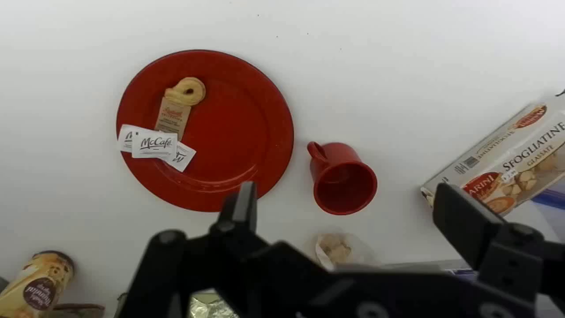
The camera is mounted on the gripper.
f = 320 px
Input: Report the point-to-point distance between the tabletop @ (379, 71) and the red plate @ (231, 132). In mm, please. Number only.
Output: 237
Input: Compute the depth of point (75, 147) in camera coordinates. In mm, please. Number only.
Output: 492
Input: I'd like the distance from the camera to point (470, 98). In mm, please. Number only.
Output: 499
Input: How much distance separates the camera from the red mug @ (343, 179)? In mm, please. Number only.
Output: 546
